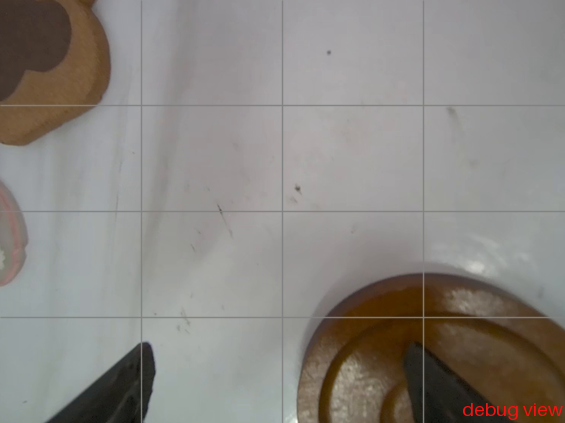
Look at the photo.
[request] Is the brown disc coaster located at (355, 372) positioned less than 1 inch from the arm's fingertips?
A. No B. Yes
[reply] A.
